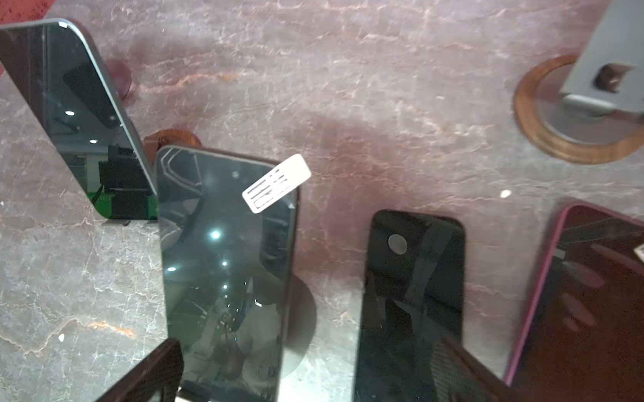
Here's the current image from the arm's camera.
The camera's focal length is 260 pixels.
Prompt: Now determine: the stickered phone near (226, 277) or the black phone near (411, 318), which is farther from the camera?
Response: the black phone

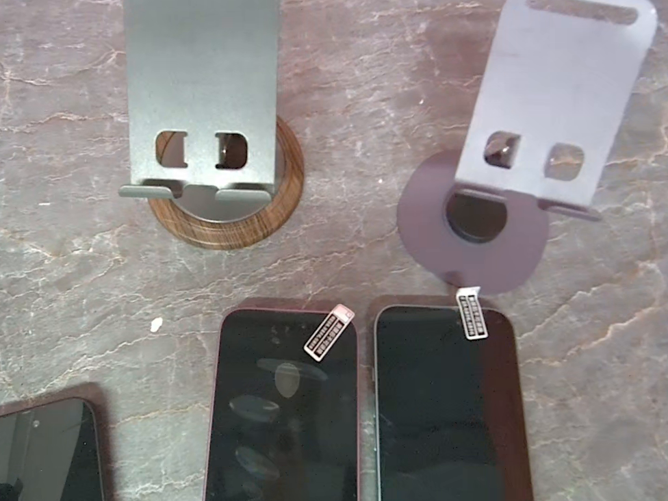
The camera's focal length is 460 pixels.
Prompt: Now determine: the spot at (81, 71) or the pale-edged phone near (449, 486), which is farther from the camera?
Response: the spot at (81, 71)

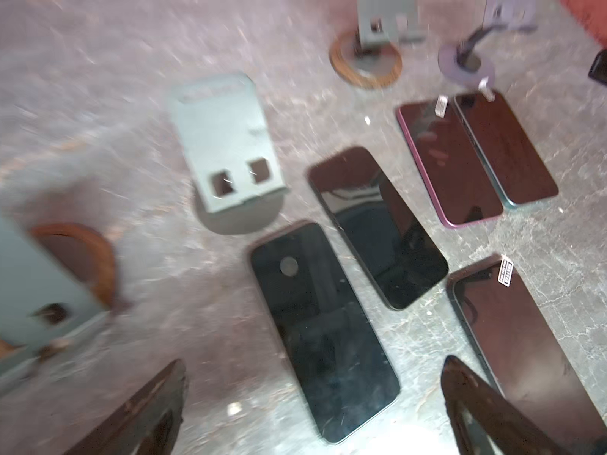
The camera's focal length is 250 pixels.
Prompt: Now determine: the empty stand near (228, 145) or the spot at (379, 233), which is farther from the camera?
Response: the spot at (379, 233)

